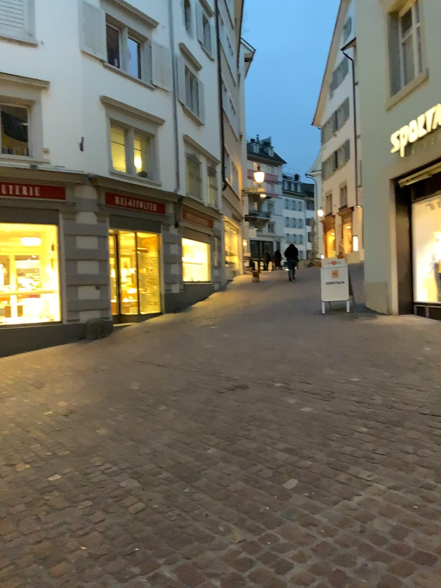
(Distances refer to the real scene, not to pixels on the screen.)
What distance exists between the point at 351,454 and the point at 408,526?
0.80 meters

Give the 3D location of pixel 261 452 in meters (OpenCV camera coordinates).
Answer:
(0.28, 1.08, 3.21)

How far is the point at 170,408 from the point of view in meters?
4.49

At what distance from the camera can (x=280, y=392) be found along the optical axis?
176 inches

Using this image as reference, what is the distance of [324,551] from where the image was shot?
2.08 m

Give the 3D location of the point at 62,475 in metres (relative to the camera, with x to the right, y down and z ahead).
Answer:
(-1.06, 1.27, 3.29)

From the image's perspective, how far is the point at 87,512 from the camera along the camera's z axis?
108 inches

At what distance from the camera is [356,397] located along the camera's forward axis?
160 inches

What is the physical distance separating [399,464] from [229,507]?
1.01 m

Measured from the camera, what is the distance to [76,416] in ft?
15.4

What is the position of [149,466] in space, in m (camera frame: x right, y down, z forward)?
(-0.47, 1.19, 3.24)

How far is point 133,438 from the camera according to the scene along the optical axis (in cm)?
383

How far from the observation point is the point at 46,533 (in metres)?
2.58

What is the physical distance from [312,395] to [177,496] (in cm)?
185

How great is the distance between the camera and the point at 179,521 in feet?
8.16
